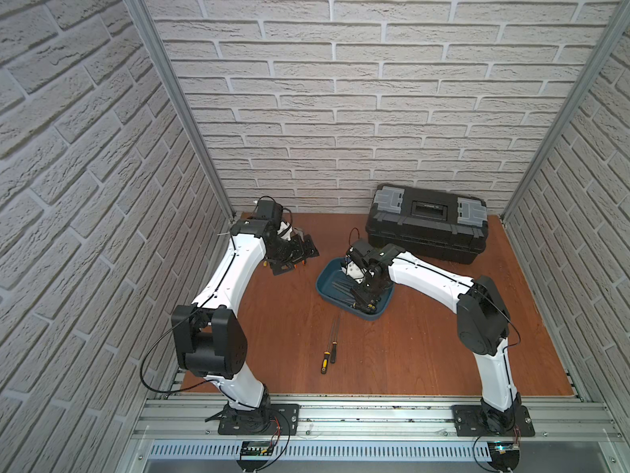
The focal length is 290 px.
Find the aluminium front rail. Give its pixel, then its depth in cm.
(345, 429), 74.5 cm
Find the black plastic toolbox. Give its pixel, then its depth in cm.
(433, 225), 97.2 cm
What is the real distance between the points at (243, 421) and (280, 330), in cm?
27.1
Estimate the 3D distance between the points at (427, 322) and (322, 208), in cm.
63.7
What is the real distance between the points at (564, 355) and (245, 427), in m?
0.960
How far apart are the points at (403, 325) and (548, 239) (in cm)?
59.5
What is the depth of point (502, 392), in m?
0.618
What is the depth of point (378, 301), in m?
0.968
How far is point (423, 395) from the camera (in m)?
0.816
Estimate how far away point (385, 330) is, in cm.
91.8
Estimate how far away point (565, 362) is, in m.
0.907
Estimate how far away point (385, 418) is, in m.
0.769
